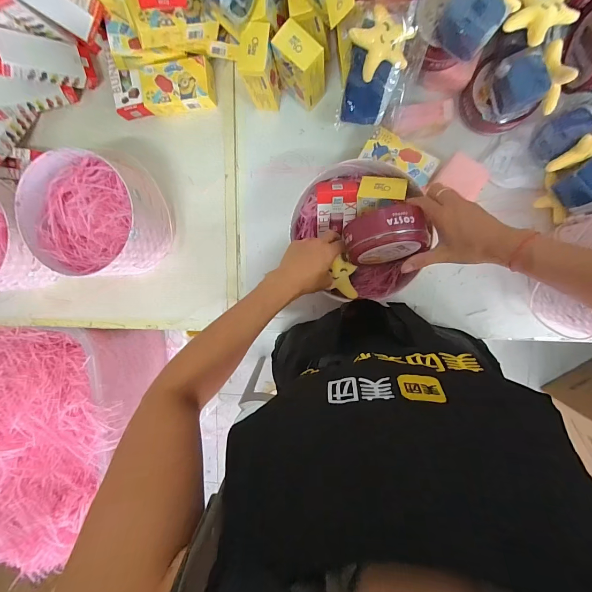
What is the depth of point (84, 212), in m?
0.539
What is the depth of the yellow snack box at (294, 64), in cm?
53.8
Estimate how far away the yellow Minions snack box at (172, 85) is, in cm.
60.7
